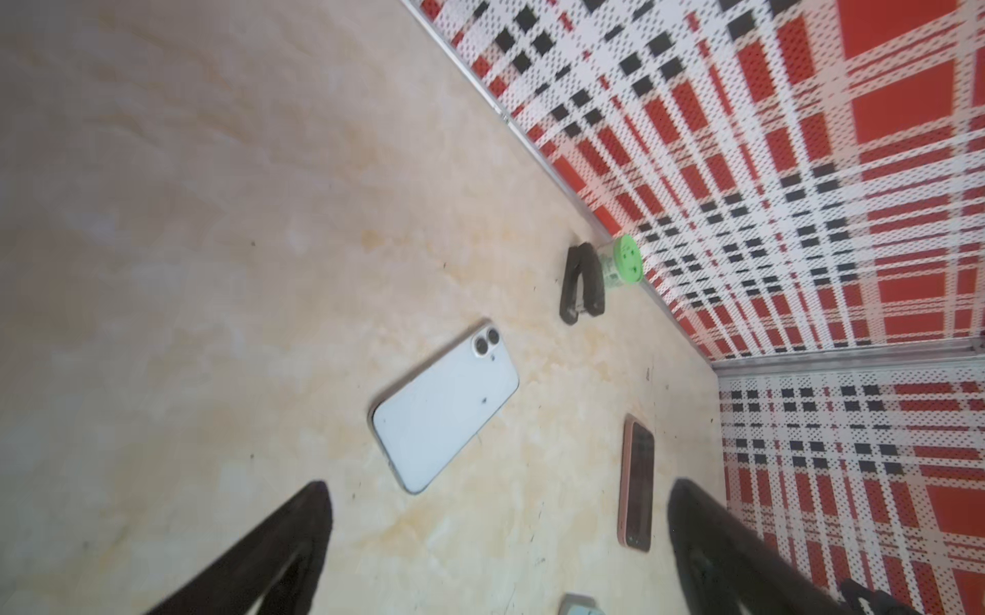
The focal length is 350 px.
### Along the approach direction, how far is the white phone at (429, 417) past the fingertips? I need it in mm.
Approx. 146 millimetres.

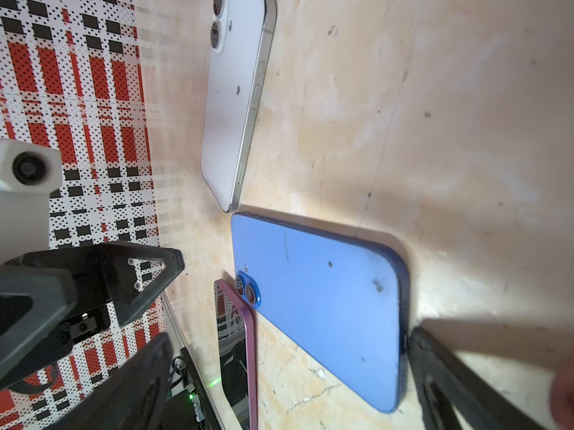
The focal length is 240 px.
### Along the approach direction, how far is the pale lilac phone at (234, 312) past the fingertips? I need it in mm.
Approx. 94 millimetres.

